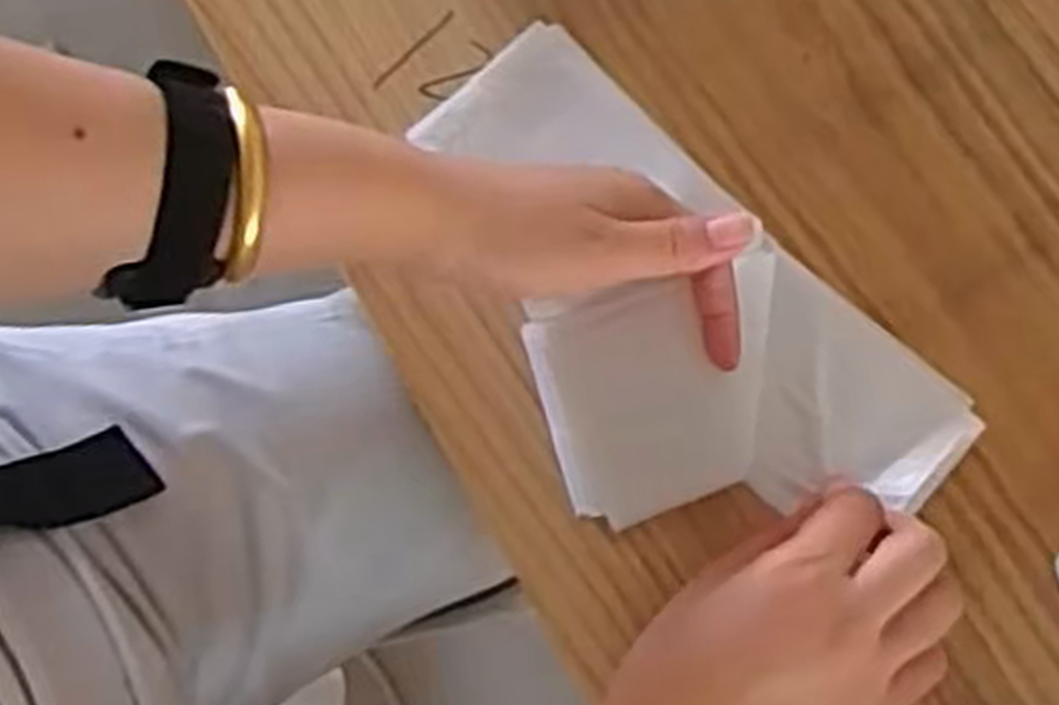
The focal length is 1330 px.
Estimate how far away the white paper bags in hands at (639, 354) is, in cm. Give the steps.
Edge pixels: (450, 97), (914, 514)
Real size ≈ 25.7 cm
Size in the image = √((914 − 450)² + (514 − 97)²) = 624 px
Depth = focal length × real size / size in the image = 1330 × 25.7 / 624 = 54.8 cm
